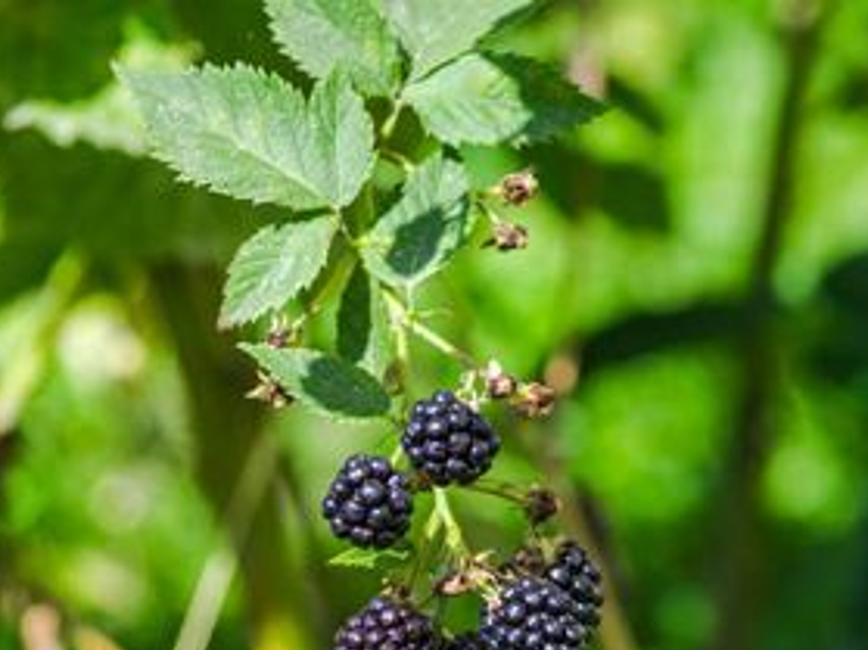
Question: How far are the cluster of blackberries at (505, 623) and the green leaf at (256, 135) from each other?
[A] 32 cm
[B] 18 cm
[C] 10 cm
[D] 5 cm
Answer: [C]

Question: Before I go further, how long is the green leaf at (256, 135)?
[A] 2 cm
[B] 5 cm
[C] 1 cm
[D] 10 cm
Answer: [B]

